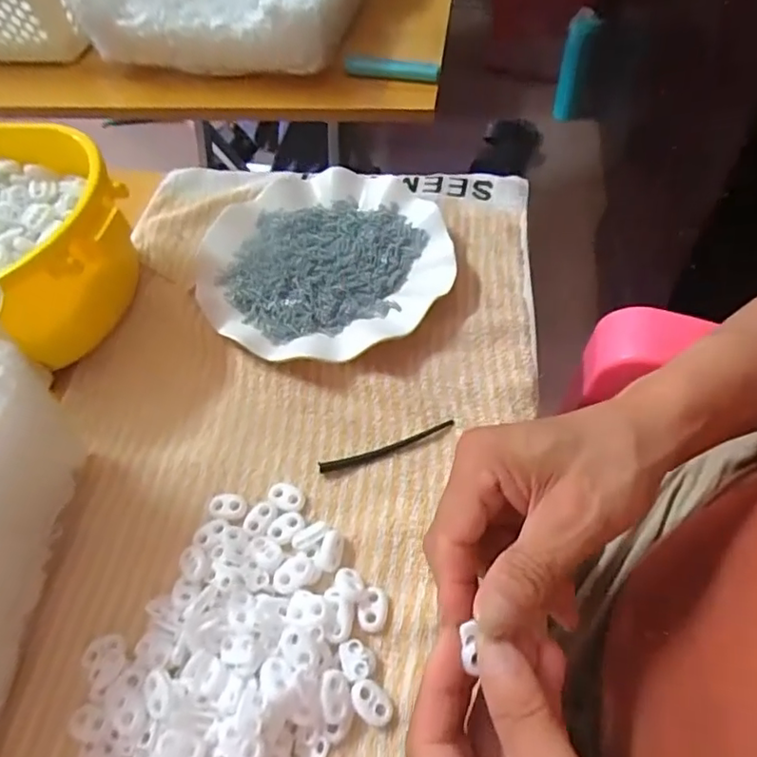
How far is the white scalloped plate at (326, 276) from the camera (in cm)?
42.6
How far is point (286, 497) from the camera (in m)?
0.336
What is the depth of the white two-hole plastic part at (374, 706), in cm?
27.6
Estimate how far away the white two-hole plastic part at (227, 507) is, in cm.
33.9
